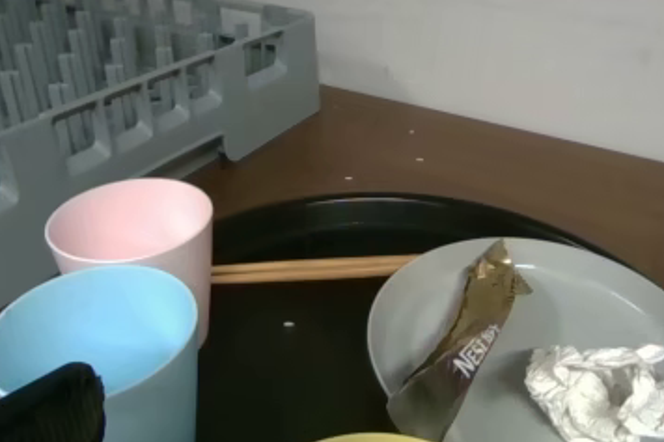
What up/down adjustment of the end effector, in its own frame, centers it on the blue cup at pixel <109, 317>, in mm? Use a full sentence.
For the arm to point straight at the blue cup at pixel <109, 317>, its up/down shift in the tool frame is 98 millimetres down.
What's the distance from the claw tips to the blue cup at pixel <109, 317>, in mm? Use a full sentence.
The Euclidean distance from the gripper fingertips to the blue cup at pixel <109, 317> is 215 millimetres.
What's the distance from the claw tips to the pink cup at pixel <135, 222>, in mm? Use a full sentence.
The Euclidean distance from the gripper fingertips to the pink cup at pixel <135, 222> is 276 millimetres.
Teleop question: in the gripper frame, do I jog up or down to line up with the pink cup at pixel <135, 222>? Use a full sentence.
For pointing at the pink cup at pixel <135, 222>, the required vertical shift in the gripper frame is down.
